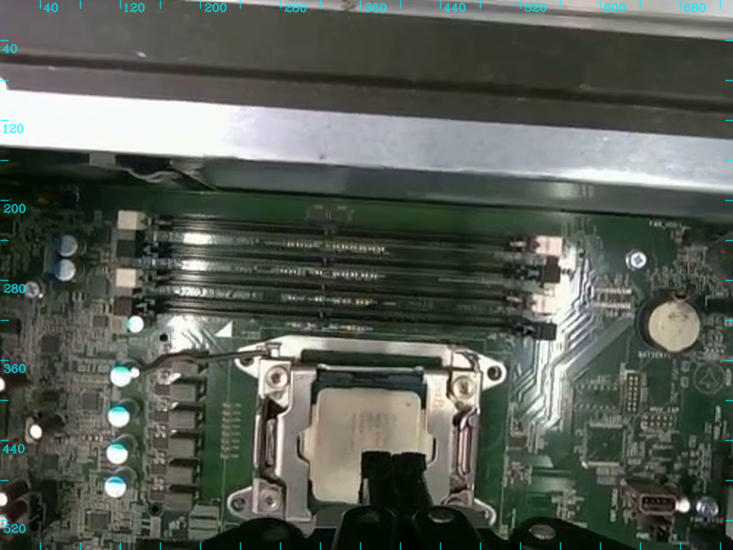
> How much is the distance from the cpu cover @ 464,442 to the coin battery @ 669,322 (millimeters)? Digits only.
89
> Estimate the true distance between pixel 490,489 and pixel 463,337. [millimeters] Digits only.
60
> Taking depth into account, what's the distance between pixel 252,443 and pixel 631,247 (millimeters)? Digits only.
163
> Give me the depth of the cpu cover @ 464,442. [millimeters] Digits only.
219
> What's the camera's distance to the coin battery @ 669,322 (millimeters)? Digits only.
220
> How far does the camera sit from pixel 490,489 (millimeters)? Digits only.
227
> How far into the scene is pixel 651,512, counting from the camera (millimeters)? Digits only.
217
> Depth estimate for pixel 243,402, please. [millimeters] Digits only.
221
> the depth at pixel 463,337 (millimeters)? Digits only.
222
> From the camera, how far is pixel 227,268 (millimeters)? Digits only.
216
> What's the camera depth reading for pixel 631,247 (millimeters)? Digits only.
224
